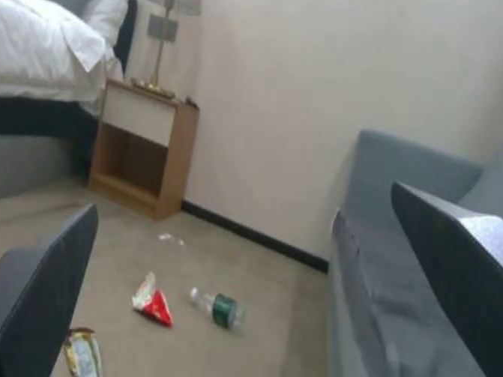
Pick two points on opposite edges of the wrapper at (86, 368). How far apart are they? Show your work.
Actual size ≈ 6.3 cm
Endpoints: (69, 372), (101, 365)
Size in pixels = √((101 − 69)² + (372 − 365)²) = 33 px
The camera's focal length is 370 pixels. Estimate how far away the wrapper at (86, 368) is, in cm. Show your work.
Distance = focal length × actual size / size in pixels = 370 × 6.3 / 33 = 70.6 cm
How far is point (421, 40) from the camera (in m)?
1.735
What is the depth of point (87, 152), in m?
2.056
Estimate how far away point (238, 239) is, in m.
1.923
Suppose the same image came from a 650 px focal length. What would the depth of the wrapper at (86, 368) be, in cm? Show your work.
Distance = focal length × actual size / size in pixels = 650 × 6.3 / 33 = 124.1 cm
